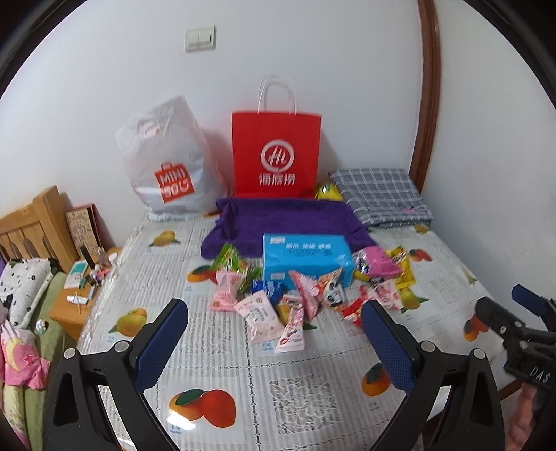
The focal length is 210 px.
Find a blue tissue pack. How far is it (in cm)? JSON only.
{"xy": [313, 256], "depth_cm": 34.6}
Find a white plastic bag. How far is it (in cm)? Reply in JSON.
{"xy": [172, 171], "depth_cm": 45.9}
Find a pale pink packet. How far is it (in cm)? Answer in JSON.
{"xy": [257, 311], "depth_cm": 29.1}
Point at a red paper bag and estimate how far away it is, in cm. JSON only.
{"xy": [277, 146], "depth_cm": 49.8}
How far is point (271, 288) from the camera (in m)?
0.330
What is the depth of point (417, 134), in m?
0.615
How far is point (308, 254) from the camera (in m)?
0.347
